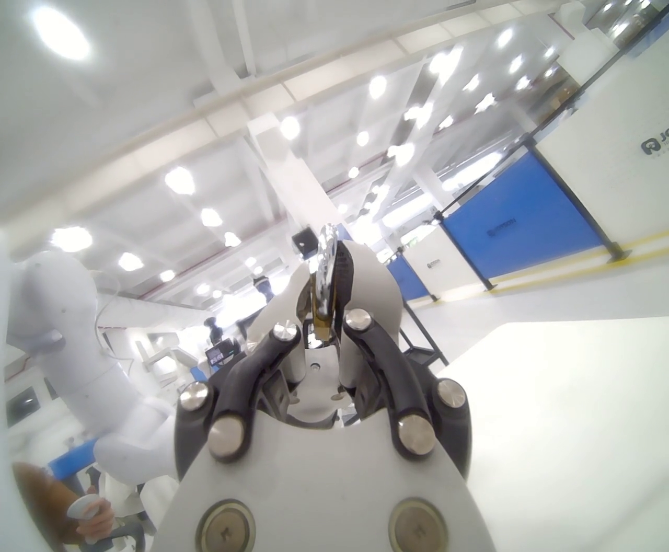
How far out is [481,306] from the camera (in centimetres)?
273.6

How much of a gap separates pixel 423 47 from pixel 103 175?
14.419 feet

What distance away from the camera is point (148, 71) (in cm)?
245.9

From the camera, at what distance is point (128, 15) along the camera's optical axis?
78.35 inches

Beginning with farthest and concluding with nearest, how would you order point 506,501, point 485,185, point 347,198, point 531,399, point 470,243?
1. point 347,198
2. point 470,243
3. point 485,185
4. point 531,399
5. point 506,501

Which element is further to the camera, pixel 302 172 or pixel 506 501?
pixel 302 172

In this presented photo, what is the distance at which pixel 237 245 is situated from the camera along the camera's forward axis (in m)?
5.746

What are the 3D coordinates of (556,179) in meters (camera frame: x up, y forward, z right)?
(0.644, 1.794, 1.708)

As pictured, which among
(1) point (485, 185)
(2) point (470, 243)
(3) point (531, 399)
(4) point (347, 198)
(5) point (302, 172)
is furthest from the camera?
(4) point (347, 198)

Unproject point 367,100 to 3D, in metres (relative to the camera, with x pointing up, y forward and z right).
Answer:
(2.637, 3.952, 0.582)

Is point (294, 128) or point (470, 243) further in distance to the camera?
point (294, 128)

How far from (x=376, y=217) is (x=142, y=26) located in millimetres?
5330

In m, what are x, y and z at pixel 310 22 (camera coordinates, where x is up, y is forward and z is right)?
(2.908, 2.860, -0.241)

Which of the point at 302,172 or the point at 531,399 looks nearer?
the point at 531,399

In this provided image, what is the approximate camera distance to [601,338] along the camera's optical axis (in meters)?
0.369

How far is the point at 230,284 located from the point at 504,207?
6232mm

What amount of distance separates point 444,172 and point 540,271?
455.3cm

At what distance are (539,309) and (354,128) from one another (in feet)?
12.791

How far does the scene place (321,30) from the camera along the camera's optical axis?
9.836 feet

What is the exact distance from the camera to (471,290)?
10.643ft

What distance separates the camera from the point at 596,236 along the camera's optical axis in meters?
1.765

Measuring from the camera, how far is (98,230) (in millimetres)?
3404

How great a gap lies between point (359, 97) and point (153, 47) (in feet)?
8.866
